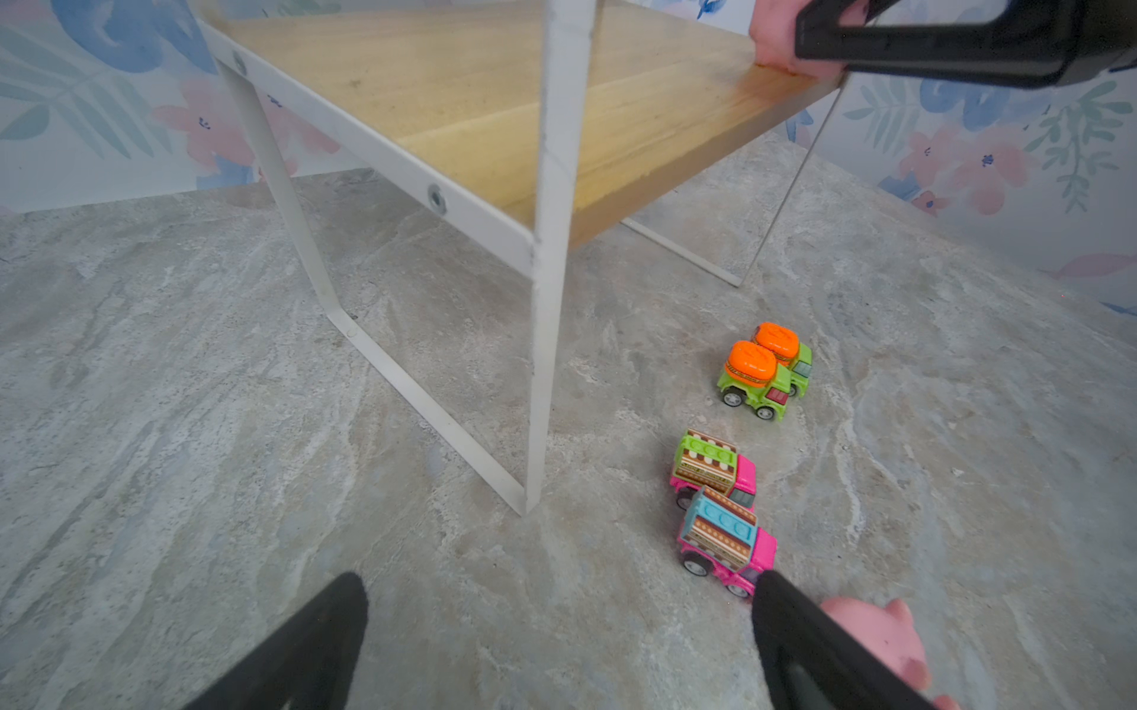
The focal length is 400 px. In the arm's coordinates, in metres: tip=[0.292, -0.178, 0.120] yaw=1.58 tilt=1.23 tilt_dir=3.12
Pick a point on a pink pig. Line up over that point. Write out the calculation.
Pink pig: pixel (882, 629)
Where the gripper would land: (536, 673)
Offset right in the picture ≈ 0.154 m
Offset up in the picture ≈ 0.012 m
Picture right, in the arm's axes = (cos(yaw), sin(yaw)) = (cos(1.58), sin(1.58)) = (-0.009, 1.000)
Picture up, in the arm's axes = (-sin(yaw), cos(yaw)) = (-1.000, -0.009)
Move = offset right × picture right + offset up × picture up = 0.154 × (-0.009, 1.000) + 0.012 × (-1.000, -0.009) = (-0.013, 0.154) m
New position = tip + move = (0.292, -0.178) + (-0.013, 0.154) = (0.279, -0.024) m
Length of the move = √((-0.013)² + 0.154²) = 0.155 m
Lined up already (within 0.02 m)? 0.155 ≥ 0.02, so no
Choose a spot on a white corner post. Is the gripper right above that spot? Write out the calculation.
White corner post: pixel (570, 75)
Where the gripper would land: (536, 673)
Offset right in the picture ≈ -0.003 m
Offset up in the picture ≈ 0.057 m
Picture right, in the arm's axes = (cos(yaw), sin(yaw)) = (cos(1.58), sin(1.58)) = (-0.009, 1.000)
Picture up, in the arm's axes = (-sin(yaw), cos(yaw)) = (-1.000, -0.009)
Move = offset right × picture right + offset up × picture up = -0.003 × (-0.009, 1.000) + 0.057 × (-1.000, -0.009) = (-0.057, -0.004) m
New position = tip + move = (0.292, -0.178) + (-0.057, -0.004) = (0.235, -0.182) m
Length of the move = √((-0.057)² + (-0.004)²) = 0.057 m
Lined up (within 0.02 m)? 0.057 ≥ 0.02, so no
